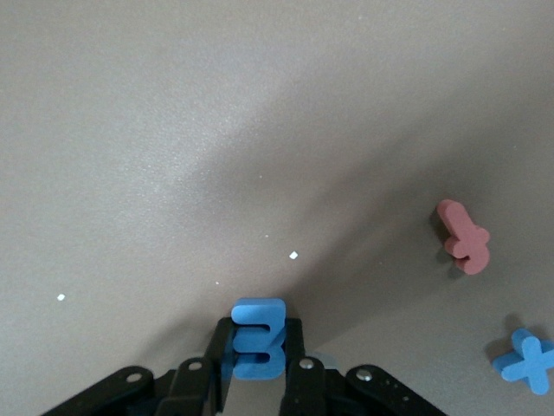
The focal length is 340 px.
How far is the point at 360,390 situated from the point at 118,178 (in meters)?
0.126

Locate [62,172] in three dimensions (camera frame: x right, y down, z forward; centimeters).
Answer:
(-9.5, -1.7, 14.5)

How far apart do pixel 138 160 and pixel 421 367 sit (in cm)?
16.2

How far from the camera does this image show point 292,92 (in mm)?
141

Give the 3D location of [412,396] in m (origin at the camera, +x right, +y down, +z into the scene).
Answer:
(0.039, 0.055, 0.098)

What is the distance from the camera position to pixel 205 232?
0.490ft

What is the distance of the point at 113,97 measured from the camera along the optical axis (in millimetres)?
141

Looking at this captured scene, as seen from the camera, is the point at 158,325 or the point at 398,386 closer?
the point at 398,386

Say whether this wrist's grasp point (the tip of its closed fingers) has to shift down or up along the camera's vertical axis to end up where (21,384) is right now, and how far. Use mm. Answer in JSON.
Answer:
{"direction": "down", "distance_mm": 20}

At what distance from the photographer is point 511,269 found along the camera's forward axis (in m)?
0.153

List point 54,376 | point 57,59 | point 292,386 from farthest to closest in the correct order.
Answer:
point 54,376, point 57,59, point 292,386

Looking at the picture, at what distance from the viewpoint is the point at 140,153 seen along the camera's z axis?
144mm

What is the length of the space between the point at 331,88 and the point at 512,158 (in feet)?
0.279

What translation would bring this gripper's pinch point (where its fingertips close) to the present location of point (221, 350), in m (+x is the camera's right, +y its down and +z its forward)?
(-0.013, -0.008, -0.033)

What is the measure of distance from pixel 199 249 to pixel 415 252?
9.8cm

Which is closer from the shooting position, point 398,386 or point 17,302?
point 398,386

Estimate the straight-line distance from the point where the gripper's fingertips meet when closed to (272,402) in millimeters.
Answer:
31

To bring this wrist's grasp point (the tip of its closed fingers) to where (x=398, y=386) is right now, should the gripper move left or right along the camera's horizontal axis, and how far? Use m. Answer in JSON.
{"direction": "right", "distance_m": 0.047}

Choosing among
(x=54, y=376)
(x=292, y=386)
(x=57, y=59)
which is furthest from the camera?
(x=54, y=376)

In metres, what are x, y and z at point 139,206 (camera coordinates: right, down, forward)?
(-0.062, -0.002, 0.148)

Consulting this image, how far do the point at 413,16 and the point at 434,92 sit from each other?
32 mm

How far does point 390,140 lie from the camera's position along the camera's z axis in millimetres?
144

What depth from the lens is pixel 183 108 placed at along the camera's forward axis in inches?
5.58

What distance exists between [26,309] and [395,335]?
172mm

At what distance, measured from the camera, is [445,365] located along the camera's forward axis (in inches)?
6.26

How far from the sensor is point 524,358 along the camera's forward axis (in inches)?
5.94

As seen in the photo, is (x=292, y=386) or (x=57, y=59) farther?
(x=57, y=59)
